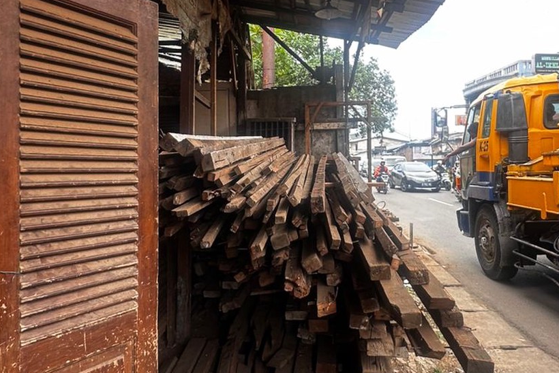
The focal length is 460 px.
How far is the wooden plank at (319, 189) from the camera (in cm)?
272.7
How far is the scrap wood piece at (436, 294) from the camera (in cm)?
245.9
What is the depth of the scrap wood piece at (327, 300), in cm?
265.6
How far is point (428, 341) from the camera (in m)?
2.57
